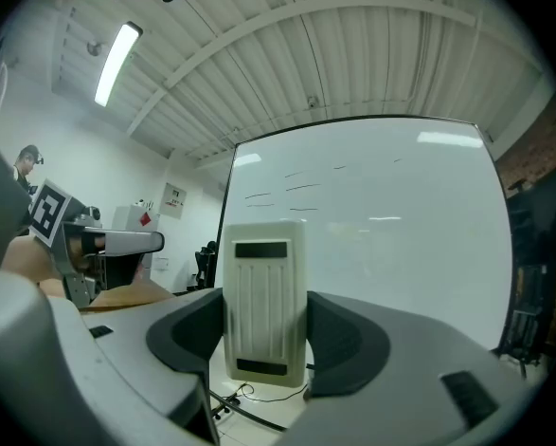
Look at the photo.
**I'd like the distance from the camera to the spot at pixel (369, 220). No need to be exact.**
~38 centimetres

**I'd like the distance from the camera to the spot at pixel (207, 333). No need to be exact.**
~7 centimetres

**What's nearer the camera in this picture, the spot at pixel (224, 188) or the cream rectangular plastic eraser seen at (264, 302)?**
the cream rectangular plastic eraser seen at (264, 302)

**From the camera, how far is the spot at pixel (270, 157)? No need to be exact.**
~57 centimetres

